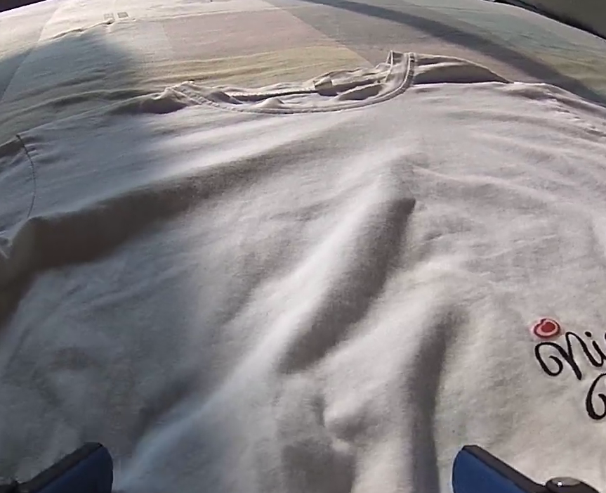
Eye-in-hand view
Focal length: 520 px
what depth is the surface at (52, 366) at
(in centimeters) 17.4 cm
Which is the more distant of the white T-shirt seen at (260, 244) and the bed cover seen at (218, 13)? The bed cover
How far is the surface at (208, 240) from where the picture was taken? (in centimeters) 24.5 cm
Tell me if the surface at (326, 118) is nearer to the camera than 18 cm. No
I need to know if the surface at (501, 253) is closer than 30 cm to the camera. Yes
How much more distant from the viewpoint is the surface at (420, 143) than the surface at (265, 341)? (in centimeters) 14.8 cm
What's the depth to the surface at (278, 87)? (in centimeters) 42.0 cm
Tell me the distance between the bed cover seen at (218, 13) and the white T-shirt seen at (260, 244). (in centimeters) 56.4 cm
